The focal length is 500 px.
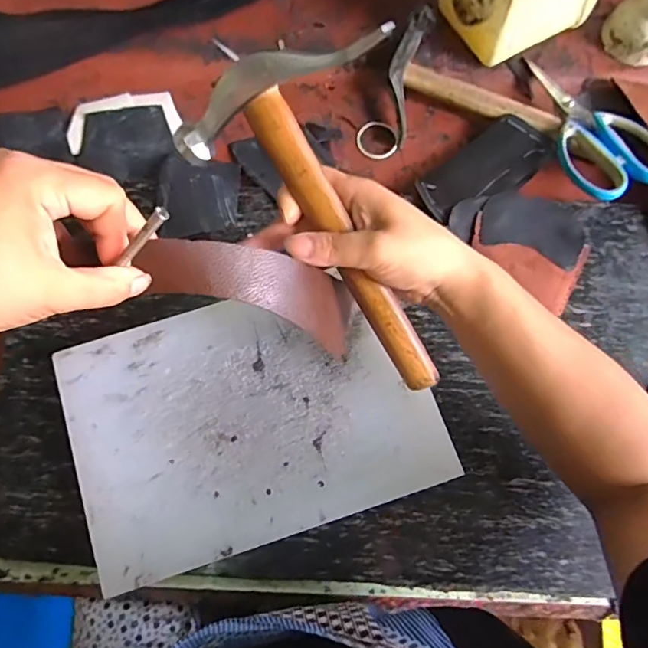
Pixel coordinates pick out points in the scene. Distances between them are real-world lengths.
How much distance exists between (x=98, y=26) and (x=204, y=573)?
59.5cm

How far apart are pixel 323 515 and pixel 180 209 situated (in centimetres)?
31.6

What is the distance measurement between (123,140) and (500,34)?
1.284 feet

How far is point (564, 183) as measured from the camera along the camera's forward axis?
0.53 metres

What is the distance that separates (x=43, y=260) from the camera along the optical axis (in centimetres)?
22.7

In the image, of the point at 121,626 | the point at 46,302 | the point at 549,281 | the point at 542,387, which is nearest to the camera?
the point at 46,302

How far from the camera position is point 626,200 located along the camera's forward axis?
0.51 metres

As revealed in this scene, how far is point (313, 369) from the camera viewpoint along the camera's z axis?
41.8cm

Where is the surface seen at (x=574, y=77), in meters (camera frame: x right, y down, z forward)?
(0.268, -0.263, 0.578)

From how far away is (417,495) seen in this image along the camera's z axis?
1.357 ft

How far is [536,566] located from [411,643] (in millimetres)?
164

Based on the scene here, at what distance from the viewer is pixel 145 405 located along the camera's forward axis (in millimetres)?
401

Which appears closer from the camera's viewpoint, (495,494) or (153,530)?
(153,530)

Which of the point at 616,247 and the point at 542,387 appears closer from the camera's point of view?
the point at 542,387

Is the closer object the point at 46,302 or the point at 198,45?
the point at 46,302

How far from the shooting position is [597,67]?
1.906ft

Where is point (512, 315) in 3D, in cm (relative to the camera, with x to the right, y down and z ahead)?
(12.0, -0.4, 32.8)

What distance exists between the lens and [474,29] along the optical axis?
0.55 meters

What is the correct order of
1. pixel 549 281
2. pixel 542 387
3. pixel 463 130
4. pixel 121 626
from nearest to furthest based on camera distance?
pixel 542 387
pixel 121 626
pixel 549 281
pixel 463 130

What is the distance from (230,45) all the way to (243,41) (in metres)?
0.02

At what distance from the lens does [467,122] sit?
21.66 inches

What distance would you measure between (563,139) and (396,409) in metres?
0.33

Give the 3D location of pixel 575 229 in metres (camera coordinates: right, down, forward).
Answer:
(0.240, -0.088, 0.500)
